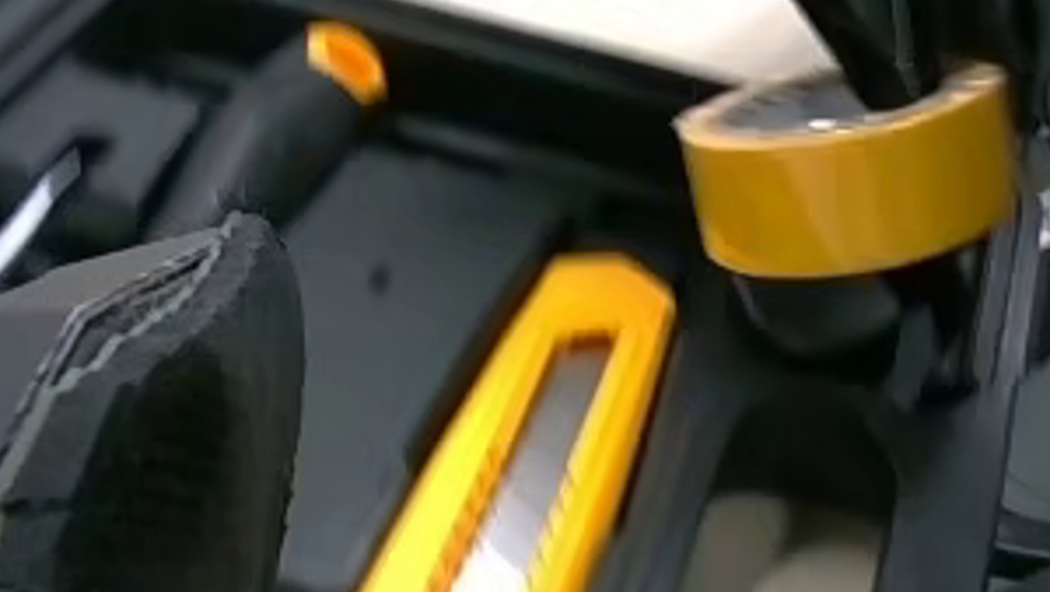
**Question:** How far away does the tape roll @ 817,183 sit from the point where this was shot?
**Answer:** about 19.7 cm

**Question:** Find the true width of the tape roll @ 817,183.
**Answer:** about 4.8 cm

